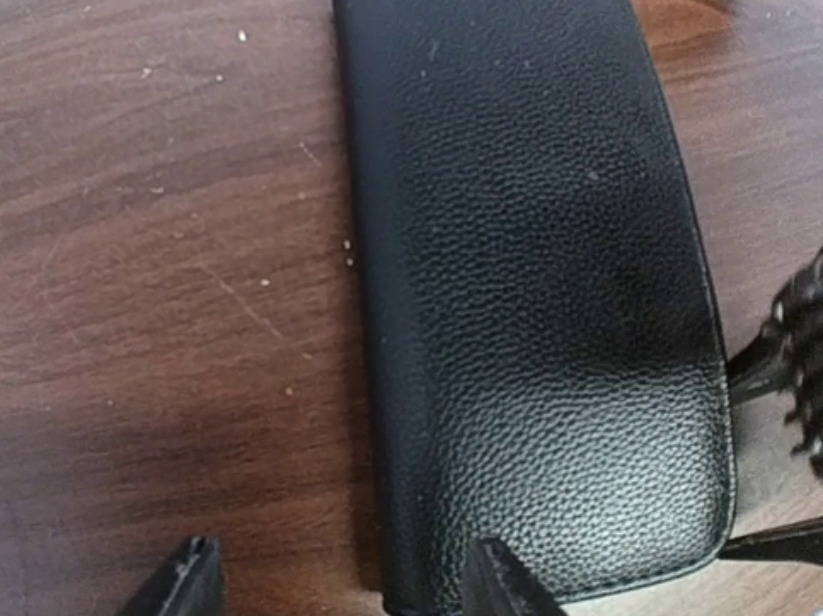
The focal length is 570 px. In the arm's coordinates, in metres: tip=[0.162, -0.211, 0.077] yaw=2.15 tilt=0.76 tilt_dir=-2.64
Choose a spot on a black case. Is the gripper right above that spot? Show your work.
Black case: at (551, 419)
Spot straight below the gripper: (325, 526)
Gap right in the image ≈ 0.057 m
Gap up in the image ≈ 0.029 m
Image right, in the arm's axes = (cos(yaw), sin(yaw)) = (cos(2.15), sin(2.15)) = (-0.547, 0.837)
Image up, in the arm's axes = (-sin(yaw), cos(yaw)) = (-0.837, -0.547)
Move = gap right · image right + gap up · image up = 0.057 · (-0.547, 0.837) + 0.029 · (-0.837, -0.547) = (-0.055, 0.032) m
New position = tip + move = (0.162, -0.211) + (-0.055, 0.032) = (0.107, -0.179) m
Distance to move = √((-0.055)² + 0.032²) = 0.064 m
Lined up (within 0.02 m)? 0.064 ≥ 0.02, so no
